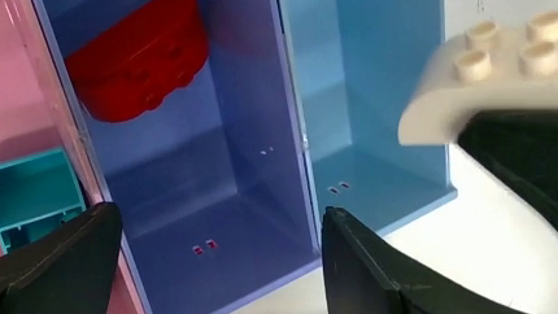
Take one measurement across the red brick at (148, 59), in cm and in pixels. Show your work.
Physical span ≈ 3.4 cm
Edge pixels: (121, 20), (171, 93)
Span in the image = √((171 − 121)² + (93 − 20)²) = 88 px
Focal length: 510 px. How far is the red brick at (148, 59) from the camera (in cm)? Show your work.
Distance from the camera = focal length × physical span ÷ span in the image = 510 × 3.4 ÷ 88 = 19.7 cm
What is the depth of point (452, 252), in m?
0.37
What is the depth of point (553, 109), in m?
0.13
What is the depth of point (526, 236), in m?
0.40
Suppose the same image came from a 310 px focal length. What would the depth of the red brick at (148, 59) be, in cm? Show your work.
Distance from the camera = focal length × physical span ÷ span in the image = 310 × 3.4 ÷ 88 = 12.0 cm
